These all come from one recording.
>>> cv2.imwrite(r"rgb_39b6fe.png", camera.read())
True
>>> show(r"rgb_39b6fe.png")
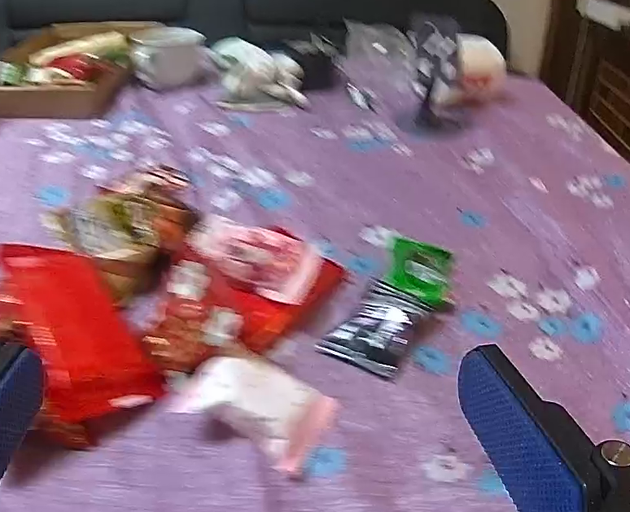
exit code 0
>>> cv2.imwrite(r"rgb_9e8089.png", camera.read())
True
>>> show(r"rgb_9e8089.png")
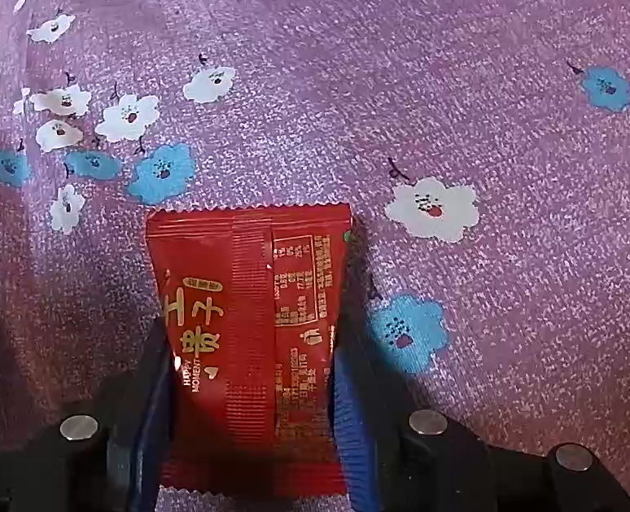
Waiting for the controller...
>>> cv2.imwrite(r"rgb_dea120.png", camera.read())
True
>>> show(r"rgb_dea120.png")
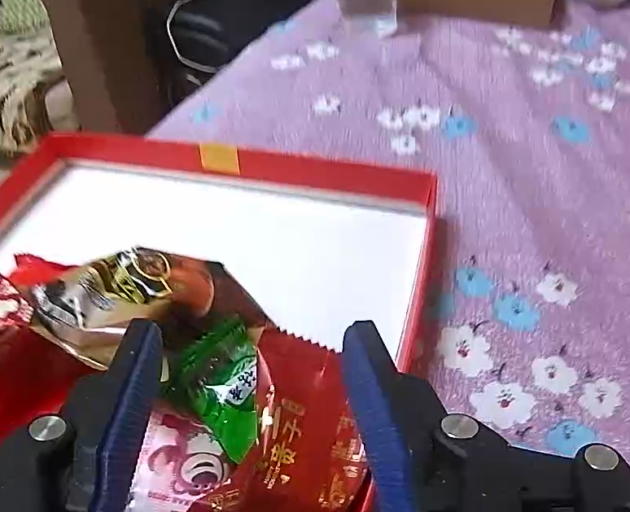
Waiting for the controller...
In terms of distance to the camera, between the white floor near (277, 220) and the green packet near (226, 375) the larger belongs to the white floor.
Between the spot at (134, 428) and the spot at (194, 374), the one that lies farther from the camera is the spot at (194, 374).
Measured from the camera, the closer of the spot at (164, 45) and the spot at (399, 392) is the spot at (399, 392).
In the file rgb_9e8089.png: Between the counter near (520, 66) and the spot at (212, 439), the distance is 16 cm.
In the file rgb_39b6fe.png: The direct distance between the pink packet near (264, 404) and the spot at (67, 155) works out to 42 cm.
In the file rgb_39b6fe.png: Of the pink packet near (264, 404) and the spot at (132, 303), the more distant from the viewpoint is the spot at (132, 303).
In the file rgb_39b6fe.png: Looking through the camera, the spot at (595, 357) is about 29 cm away.
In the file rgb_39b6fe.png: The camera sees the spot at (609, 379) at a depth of 27 cm.
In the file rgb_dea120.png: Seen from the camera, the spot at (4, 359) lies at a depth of 16 cm.
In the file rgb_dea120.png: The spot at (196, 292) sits 19 cm from the camera.
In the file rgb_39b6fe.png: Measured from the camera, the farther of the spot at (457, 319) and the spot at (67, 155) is the spot at (67, 155).
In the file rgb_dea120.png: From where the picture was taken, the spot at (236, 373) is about 18 cm away.
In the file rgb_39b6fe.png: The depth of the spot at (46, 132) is 57 cm.
